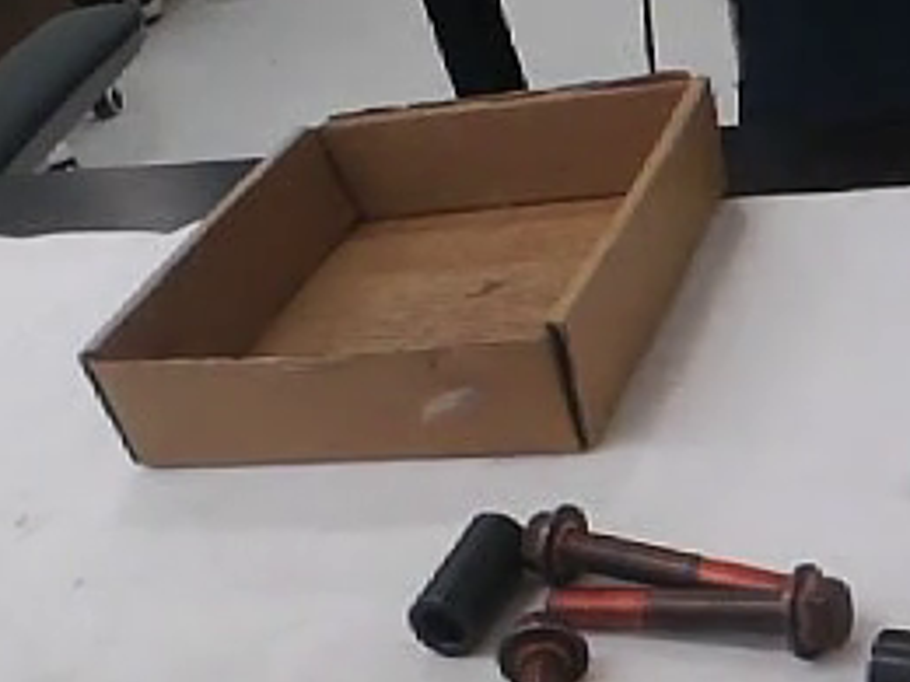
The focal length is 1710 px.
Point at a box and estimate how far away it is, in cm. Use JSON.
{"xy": [439, 281], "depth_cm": 56.7}
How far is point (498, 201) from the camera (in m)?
0.601
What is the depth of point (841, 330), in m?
0.482
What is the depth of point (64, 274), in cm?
65.5
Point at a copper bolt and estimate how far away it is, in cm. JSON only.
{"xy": [565, 547], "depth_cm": 40.6}
